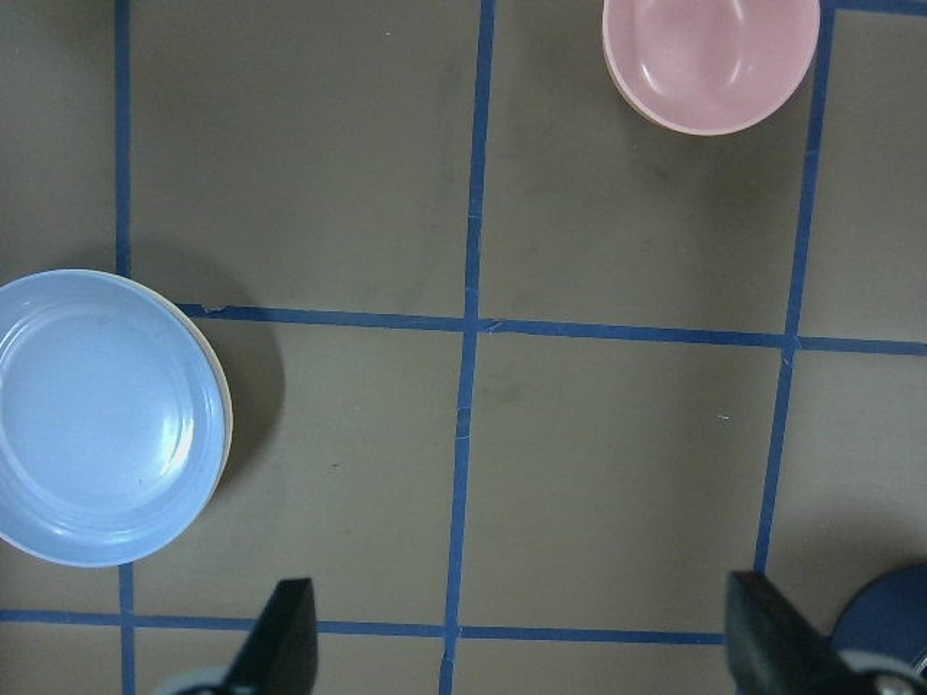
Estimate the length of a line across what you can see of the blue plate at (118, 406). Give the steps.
Actual span: about 19.8 cm
Opposite edges: (115, 277), (115, 563)
Span in the image = 563 - 277 = 286 px
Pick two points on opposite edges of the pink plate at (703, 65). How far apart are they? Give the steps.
Actual span: about 12.4 cm
Opposite edges: (609, 67), (807, 67)
Span in the image = 807 - 609 = 198 px
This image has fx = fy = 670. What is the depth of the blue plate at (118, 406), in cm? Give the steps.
Distance from the camera = focal length * actual span / span in the image = 670 * 19.8 / 286 = 46.4 cm
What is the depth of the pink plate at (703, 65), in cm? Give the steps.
Distance from the camera = focal length * actual span / span in the image = 670 * 12.4 / 198 = 42.0 cm
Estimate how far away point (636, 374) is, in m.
0.498
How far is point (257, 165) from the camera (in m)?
0.467
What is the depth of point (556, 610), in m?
0.521
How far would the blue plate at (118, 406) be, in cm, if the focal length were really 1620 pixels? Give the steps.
Distance from the camera = focal length * actual span / span in the image = 1620 * 19.8 / 286 = 112.2 cm
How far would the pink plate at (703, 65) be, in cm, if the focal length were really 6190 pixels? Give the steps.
Distance from the camera = focal length * actual span / span in the image = 6190 * 12.4 / 198 = 387.7 cm
